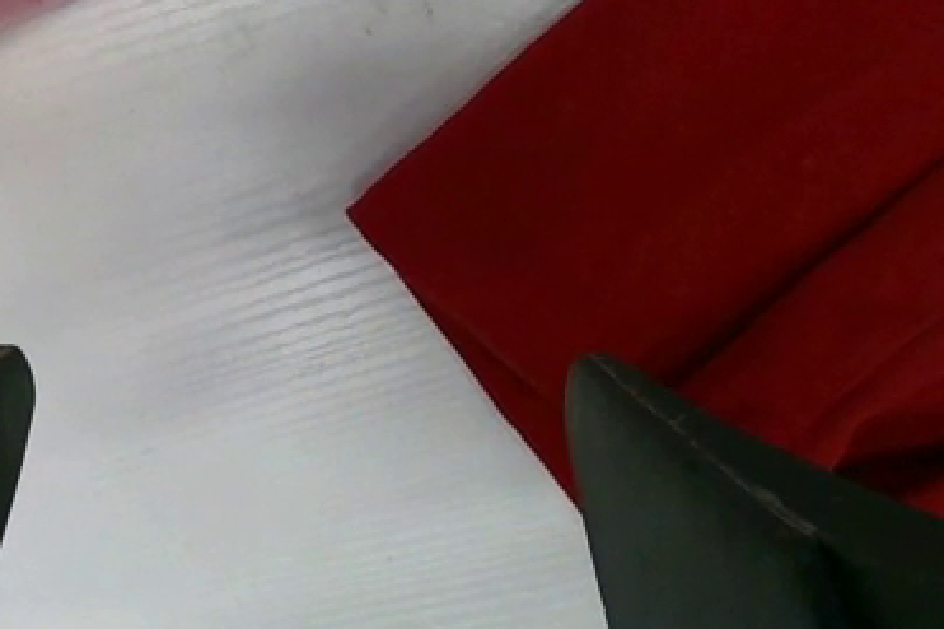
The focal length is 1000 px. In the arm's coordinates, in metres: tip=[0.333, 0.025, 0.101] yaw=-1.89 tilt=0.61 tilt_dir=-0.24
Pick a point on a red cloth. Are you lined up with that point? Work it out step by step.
Red cloth: at (828, 166)
Spot straight below the gripper: (331, 229)
Error right in the picture ≈ 0.107 m
Error up in the picture ≈ 0.018 m
Picture right, in the arm's axes = (cos(yaw), sin(yaw)) = (cos(-1.89), sin(-1.89)) = (-0.314, -0.949)
Picture up, in the arm's axes = (-sin(yaw), cos(yaw)) = (0.949, -0.314)
Move = error right * picture right + error up * picture up = 0.107 * (-0.314, -0.949) + 0.018 * (0.949, -0.314) = (-0.017, -0.107) m
Target = tip + move = (0.333, 0.025) + (-0.017, -0.107) = (0.316, -0.082) m
Length of the move = sqrt((-0.017)^2 + (-0.107)^2) = 0.108 m
Lined up (within 0.02 m)? 0.108 >= 0.02, so no
